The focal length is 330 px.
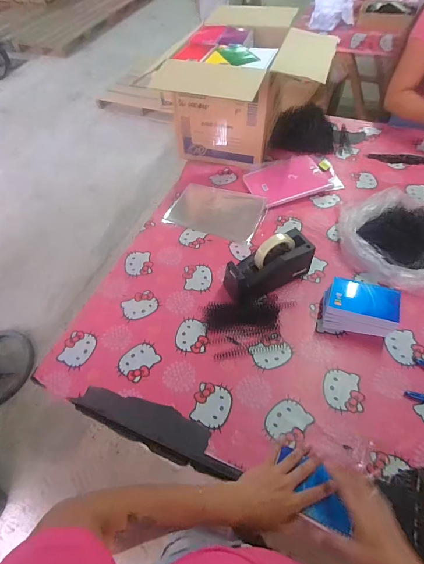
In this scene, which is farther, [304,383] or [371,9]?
[371,9]

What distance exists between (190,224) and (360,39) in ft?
6.02

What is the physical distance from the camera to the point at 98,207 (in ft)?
7.95

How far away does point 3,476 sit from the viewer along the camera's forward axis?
1.40 meters

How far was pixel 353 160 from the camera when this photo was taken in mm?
1087

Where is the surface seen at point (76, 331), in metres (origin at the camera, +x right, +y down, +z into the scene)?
(-0.312, 0.113, 0.754)

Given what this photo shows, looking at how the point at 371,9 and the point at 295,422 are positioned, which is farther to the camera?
the point at 371,9

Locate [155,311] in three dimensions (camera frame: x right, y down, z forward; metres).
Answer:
(-0.133, 0.071, 0.777)

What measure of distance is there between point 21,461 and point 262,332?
1.36 meters

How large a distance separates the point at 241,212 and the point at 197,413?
22.30 inches

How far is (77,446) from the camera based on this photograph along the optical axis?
1.46 meters

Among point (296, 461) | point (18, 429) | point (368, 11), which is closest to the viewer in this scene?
point (296, 461)

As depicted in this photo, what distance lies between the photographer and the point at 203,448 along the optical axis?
598mm

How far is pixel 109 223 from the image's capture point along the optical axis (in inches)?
88.75

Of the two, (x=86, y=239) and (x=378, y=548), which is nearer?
(x=378, y=548)

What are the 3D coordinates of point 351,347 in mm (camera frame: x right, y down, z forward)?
(294, 138, 691)

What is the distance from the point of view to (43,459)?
143.7 centimetres

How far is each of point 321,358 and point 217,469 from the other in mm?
296

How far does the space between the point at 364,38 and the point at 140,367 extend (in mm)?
2261

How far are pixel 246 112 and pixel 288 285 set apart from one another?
52.4 cm

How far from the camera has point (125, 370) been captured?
2.262 feet

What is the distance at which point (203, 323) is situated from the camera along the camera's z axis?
748 mm

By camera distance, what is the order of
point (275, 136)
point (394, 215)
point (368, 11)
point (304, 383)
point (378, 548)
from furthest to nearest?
point (368, 11), point (275, 136), point (394, 215), point (304, 383), point (378, 548)
